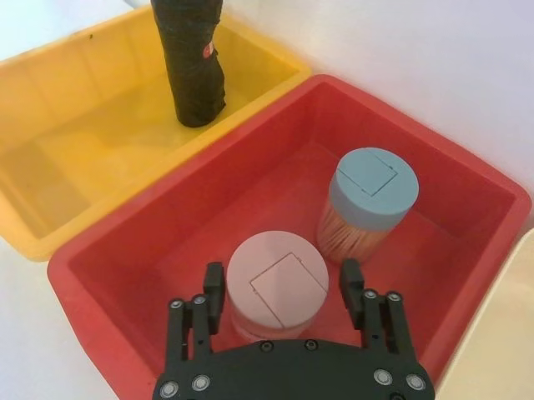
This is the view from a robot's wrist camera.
Could you figure out which of the red bin at (109, 267) and the pink-lidded jar at (275, 279) is farther away? Reply in plain English. Answer: The red bin lies farther out.
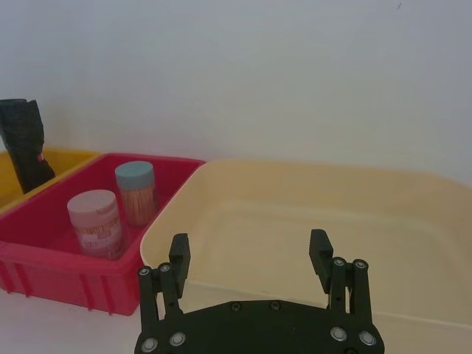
Could you figure out which of the pink lid at (95, 222) and the red plastic bin at (81, 276) is farther away? Reply in plain English. Answer: The pink lid lies farther out.
